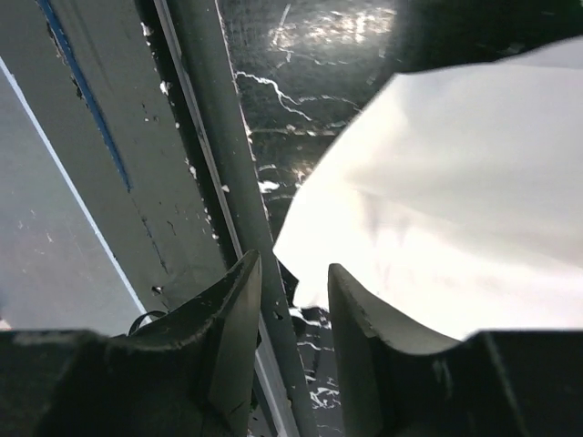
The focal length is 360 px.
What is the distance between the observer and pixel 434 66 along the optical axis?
13.6 cm

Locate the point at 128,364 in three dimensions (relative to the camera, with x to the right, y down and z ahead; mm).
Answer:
(-21, 18, 44)

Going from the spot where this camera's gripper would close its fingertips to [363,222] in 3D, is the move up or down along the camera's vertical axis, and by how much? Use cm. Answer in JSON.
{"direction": "up", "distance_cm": 1.9}

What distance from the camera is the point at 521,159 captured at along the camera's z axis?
141mm

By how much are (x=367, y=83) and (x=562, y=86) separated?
69 mm

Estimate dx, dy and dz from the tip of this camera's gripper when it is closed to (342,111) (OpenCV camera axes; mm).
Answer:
(23, -69, 11)

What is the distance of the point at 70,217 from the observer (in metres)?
0.301

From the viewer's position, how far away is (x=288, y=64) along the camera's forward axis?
157mm

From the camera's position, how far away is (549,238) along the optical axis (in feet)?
0.507

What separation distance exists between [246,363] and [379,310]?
56mm

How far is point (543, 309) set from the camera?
177 mm

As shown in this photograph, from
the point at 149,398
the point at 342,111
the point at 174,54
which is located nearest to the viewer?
the point at 149,398

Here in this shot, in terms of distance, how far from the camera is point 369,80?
0.148 m

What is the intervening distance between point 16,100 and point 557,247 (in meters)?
0.330

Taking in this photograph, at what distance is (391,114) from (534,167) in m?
0.061

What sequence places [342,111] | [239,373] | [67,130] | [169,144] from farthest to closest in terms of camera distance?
[67,130] → [169,144] → [342,111] → [239,373]

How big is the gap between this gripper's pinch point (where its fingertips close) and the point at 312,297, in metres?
0.098

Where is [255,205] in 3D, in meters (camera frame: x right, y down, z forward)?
(-0.025, -0.011, 0.223)

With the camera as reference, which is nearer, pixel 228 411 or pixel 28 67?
pixel 228 411

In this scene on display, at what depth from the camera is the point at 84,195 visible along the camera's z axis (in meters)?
0.273

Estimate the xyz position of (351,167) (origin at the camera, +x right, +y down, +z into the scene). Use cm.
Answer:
(2.7, -2.7, 17.5)

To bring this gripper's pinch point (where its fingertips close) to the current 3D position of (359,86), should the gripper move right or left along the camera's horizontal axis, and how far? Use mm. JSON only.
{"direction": "right", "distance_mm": 29}

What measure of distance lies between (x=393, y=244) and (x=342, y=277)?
0.272 ft

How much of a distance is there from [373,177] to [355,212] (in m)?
0.024

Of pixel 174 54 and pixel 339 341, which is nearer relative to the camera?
pixel 339 341

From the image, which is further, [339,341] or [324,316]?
[324,316]

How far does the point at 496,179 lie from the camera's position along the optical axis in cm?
15.0
